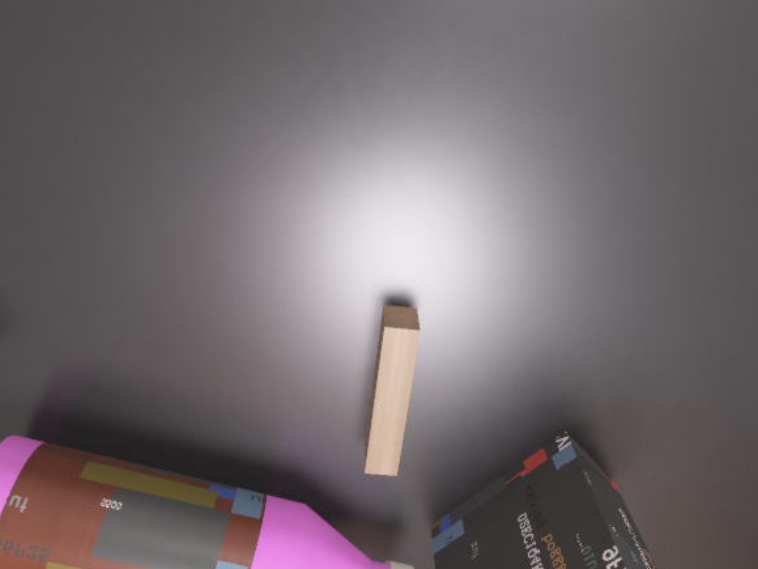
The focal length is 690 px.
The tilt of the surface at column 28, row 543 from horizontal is 25 degrees.
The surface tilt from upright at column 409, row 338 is 90 degrees.
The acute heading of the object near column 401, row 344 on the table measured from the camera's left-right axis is 83 degrees.
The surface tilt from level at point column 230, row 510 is 84 degrees.
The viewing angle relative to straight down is 24 degrees.
